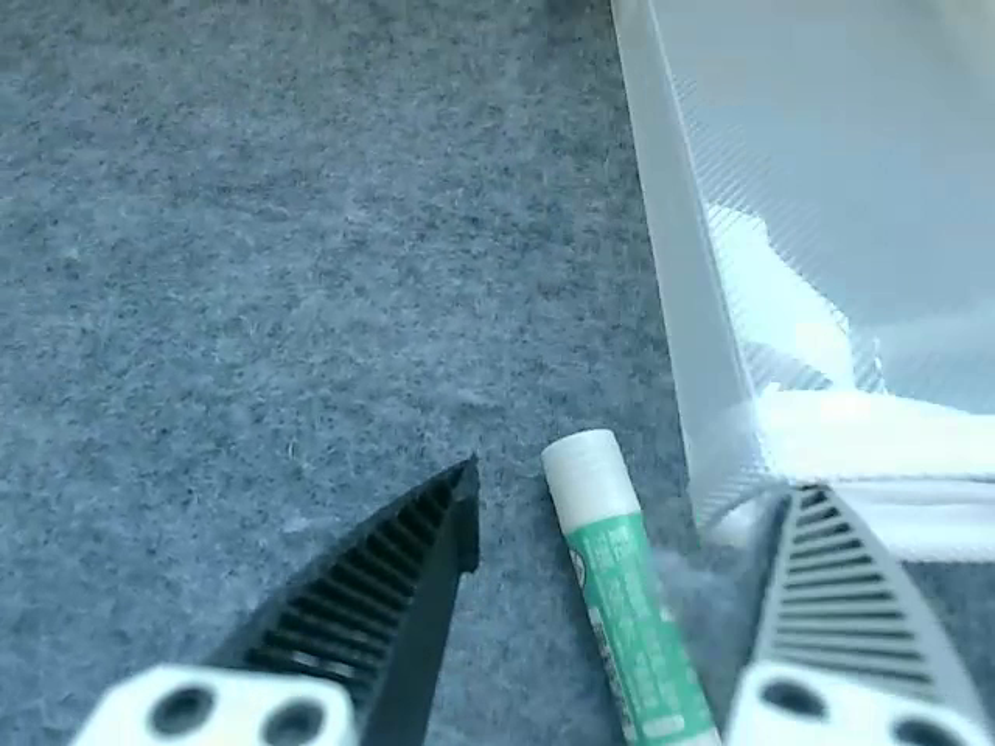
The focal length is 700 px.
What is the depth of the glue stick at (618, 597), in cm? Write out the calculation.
Actual size: about 1.9 cm
Endpoints: (586, 609), (660, 584)
Apparent size = sqrt((660 - 586)^2 + (609 - 584)^2) = 78 px
Distance from the camera = focal length * actual size / apparent size = 700 * 1.9 / 78 = 17.1 cm
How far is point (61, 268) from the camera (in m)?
0.221
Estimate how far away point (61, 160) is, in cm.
23.7
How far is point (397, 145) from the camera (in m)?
0.234
